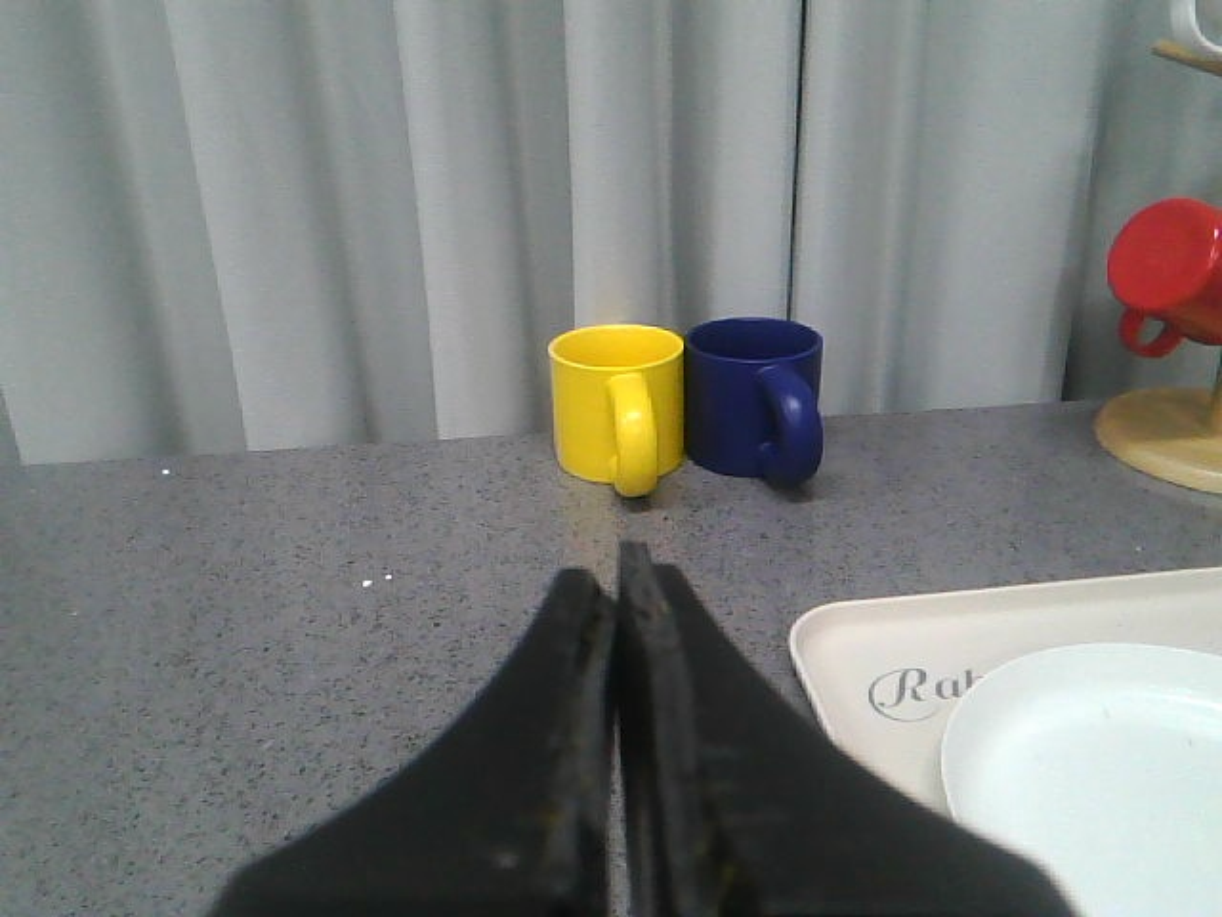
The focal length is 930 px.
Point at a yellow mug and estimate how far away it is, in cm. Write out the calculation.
Position in the image: (617, 373)
Opposite edges: (554, 410), (682, 410)
Size in pixels = 682 - 554 = 128 px
True size ≈ 8.3 cm
Distance = focal length · true size / size in pixels = 930 · 8.3 / 128 = 60.3 cm
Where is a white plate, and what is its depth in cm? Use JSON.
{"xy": [1083, 753], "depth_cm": 37.2}
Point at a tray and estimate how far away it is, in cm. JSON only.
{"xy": [884, 667], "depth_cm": 42.4}
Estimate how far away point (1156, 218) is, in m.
0.53
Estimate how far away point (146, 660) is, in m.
0.46
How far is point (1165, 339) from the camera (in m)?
0.56
